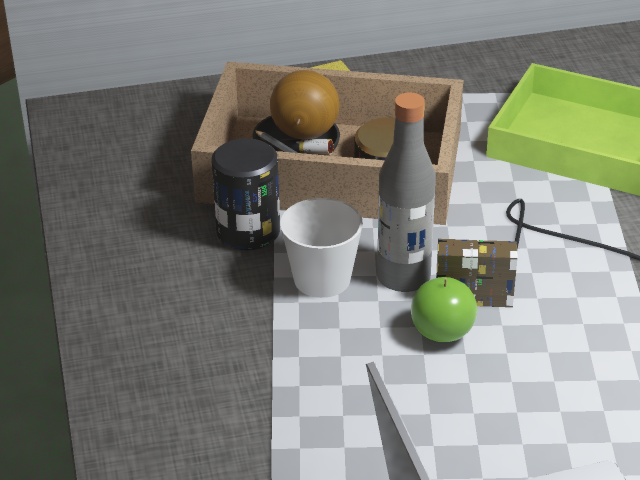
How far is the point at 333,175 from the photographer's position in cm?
168.2

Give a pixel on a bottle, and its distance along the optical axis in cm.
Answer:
(406,202), 153.0 cm

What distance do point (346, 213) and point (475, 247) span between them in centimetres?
15.0

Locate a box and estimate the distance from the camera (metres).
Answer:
(481,268), 1.552 metres

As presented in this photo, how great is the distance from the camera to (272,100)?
68.42 inches

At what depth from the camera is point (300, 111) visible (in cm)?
171.7

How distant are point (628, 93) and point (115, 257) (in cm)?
68.6

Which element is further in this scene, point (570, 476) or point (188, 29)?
point (188, 29)

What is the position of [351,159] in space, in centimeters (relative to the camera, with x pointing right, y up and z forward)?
(3.6, 9.3, 167.6)

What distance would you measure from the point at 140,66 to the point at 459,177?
1.935 ft

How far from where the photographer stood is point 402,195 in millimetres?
1525

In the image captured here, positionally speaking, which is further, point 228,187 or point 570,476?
point 228,187

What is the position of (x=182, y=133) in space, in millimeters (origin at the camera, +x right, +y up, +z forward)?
(-175, 136, 1858)

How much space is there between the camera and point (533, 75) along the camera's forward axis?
1.898 m

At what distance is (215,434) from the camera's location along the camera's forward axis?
144.2 centimetres

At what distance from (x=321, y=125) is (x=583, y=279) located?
360mm

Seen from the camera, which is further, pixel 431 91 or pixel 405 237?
pixel 431 91

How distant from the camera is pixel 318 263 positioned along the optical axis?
1558 mm

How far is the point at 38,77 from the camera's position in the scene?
210.6 centimetres
